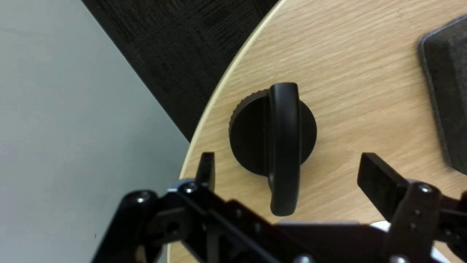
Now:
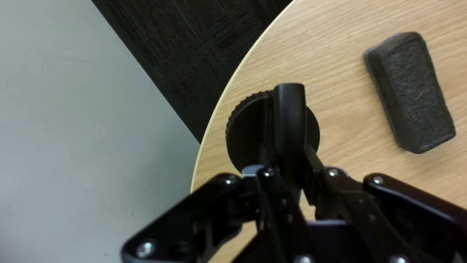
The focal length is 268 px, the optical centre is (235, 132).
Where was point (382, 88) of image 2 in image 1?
[441, 90]
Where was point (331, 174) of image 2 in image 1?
on the gripper
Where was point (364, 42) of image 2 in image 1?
[419, 24]
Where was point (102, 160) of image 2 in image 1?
[54, 169]
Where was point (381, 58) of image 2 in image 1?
[450, 48]
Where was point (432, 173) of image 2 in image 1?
out of view
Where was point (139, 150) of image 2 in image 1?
[108, 149]
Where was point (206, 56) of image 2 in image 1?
[190, 34]
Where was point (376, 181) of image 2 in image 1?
on the gripper
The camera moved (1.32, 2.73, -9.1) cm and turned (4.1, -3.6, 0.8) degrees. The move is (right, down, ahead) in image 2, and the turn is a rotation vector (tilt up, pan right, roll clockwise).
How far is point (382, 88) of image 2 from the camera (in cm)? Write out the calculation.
In image 1: (441, 90)
Lens distortion: small
With the camera's turn undone = (441, 90) rotated by (-4.1, 3.6, -0.8) degrees = (467, 105)
Parallax in x = 467 - 382 = 85 px
Pixels from centre = 467 - 235 = 232 px
Depth = (focal length * move right - pixels from centre * move ahead) / parallax = (268 * 1.32 - 232 * (-9.1)) / 85 = (353.76 - (-2111.2)) / 85 = 2464.96 / 85 = 29.0 cm
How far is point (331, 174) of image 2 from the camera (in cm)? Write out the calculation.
In image 1: it moves with the camera, so can't triangulate
Depth: about 12.7 cm
